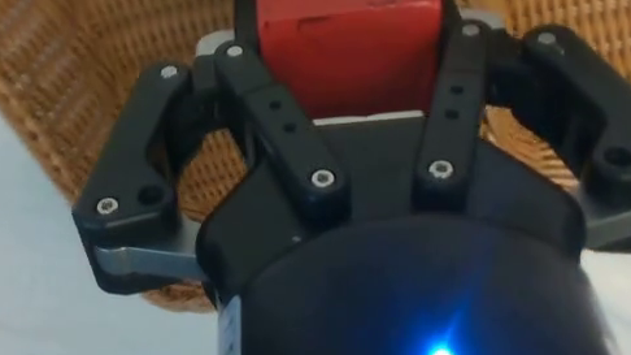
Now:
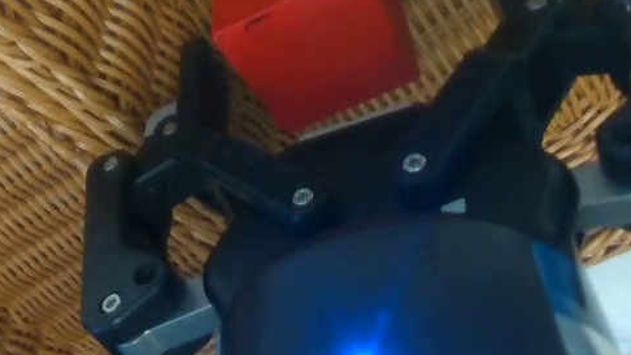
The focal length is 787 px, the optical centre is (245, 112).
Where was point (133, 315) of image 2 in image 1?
moved
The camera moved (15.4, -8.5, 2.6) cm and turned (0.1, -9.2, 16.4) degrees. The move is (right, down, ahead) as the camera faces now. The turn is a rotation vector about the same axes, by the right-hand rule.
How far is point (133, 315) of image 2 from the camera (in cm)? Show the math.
In image 1: it moved, so can't triangulate
Estimated depth ≈ 14.5 cm
